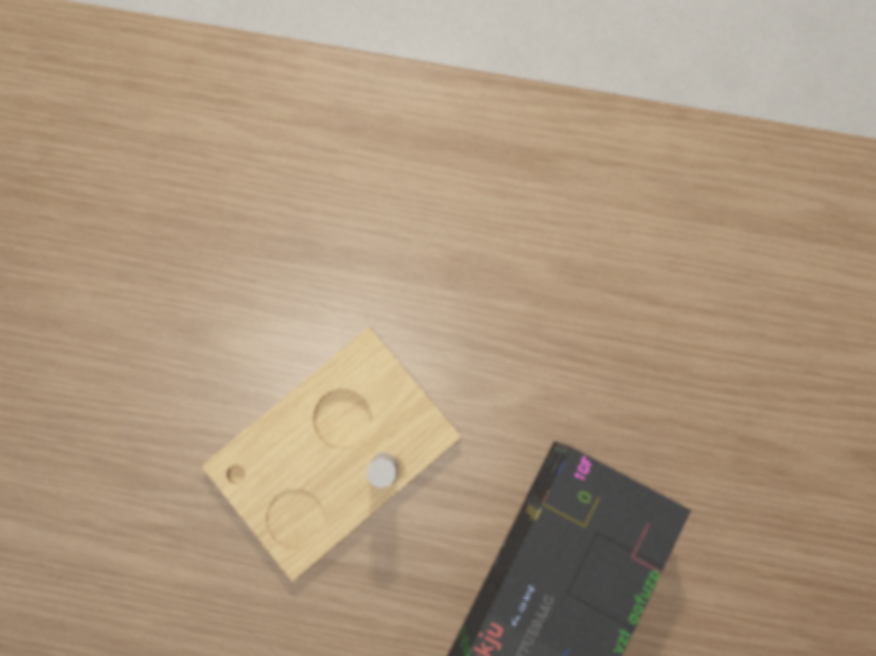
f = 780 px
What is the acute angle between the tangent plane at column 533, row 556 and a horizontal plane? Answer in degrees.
approx. 0 deg
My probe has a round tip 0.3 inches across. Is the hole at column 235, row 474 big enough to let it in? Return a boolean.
true
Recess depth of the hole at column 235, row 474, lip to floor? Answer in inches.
approx. 0.3 inches
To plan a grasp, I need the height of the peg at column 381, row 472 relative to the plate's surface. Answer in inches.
approx. 2.0 inches
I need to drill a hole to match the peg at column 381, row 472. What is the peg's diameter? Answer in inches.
approx. 0.7 inches
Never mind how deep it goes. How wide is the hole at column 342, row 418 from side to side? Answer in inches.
approx. 1.6 inches
